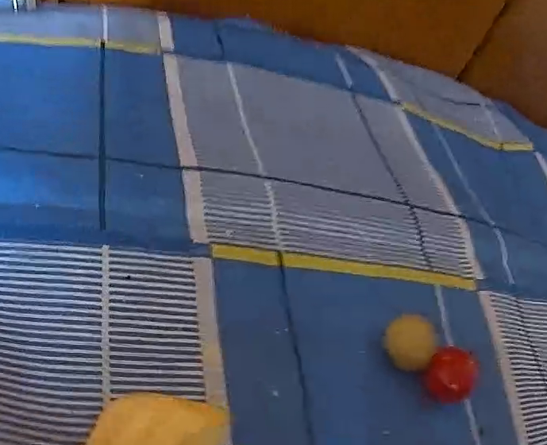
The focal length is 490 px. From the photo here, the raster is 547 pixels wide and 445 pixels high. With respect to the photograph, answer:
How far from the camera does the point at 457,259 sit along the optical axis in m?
0.278

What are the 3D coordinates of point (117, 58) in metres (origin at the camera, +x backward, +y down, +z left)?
(-0.273, -0.102, 0.086)

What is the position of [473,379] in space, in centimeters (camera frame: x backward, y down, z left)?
(-20.5, 6.5, -9.6)

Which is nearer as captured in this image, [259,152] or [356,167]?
[259,152]

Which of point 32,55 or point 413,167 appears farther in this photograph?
point 413,167

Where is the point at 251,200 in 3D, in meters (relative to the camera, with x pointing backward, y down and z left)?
(-0.234, -0.010, 0.010)

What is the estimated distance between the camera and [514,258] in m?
0.312

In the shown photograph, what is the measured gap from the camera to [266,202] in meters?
0.238

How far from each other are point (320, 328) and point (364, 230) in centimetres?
7.0

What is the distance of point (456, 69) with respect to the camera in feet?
1.556

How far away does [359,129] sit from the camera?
1.044ft

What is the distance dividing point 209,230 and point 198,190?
0.91 inches

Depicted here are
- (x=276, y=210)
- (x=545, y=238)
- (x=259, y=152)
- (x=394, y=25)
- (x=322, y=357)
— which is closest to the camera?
(x=322, y=357)

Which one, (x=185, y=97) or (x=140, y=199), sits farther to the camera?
(x=185, y=97)

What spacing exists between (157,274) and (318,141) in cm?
14.3

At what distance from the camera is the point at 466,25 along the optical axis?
0.431 metres

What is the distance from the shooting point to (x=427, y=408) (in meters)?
0.205

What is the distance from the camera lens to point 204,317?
0.605ft

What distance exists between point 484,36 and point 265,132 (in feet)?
1.052

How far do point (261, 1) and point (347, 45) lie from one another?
0.303 ft

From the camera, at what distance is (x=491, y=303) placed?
0.886ft

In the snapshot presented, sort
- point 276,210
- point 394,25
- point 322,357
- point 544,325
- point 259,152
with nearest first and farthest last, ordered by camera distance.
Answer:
point 322,357 → point 276,210 → point 259,152 → point 544,325 → point 394,25

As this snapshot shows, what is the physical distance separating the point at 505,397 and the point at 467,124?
9.96 inches
